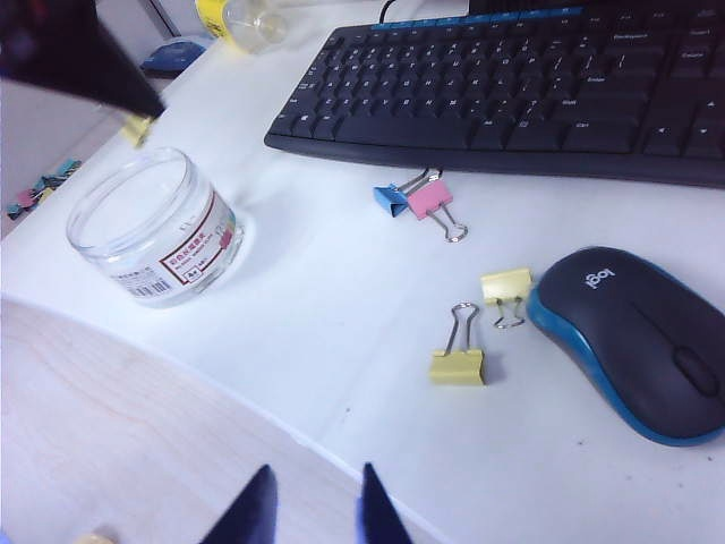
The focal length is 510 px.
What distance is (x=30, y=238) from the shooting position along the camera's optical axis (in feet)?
1.71

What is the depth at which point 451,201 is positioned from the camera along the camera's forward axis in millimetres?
336

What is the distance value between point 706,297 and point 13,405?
0.53 m

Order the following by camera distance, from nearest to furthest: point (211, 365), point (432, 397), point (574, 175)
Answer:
point (432, 397), point (574, 175), point (211, 365)

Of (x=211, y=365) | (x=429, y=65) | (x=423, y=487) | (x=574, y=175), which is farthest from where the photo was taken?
(x=429, y=65)

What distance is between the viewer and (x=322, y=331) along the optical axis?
308 millimetres

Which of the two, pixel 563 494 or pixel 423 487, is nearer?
pixel 563 494

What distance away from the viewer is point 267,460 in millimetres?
334

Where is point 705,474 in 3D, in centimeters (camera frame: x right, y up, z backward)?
(12.7, -7.7, -19.4)

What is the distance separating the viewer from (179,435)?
0.37 m

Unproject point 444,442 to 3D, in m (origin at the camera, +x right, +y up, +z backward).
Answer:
(0.035, -0.080, -0.239)

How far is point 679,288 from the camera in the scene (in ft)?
0.69

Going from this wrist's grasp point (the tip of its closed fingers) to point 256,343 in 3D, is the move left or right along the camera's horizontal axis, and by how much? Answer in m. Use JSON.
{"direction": "left", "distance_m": 0.061}

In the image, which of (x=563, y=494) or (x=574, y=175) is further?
(x=574, y=175)

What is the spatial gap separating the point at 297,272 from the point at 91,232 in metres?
0.14

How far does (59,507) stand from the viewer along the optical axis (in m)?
0.37

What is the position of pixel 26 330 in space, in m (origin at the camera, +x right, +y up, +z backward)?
(-0.345, -0.060, -0.521)

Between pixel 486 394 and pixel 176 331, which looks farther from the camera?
pixel 176 331

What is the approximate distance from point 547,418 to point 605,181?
14.9 centimetres

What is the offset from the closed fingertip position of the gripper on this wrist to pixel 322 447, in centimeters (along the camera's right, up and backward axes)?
(-1.5, -5.2, -16.5)

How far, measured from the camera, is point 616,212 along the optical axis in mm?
283

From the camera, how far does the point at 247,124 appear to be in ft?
1.67

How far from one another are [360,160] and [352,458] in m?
0.22

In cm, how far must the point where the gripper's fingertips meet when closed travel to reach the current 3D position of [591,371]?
15.4

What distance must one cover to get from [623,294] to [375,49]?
1.019 ft

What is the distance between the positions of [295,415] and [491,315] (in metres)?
0.12

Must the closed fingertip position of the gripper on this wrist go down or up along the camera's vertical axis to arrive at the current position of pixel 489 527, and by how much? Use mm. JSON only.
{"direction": "down", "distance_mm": 67}
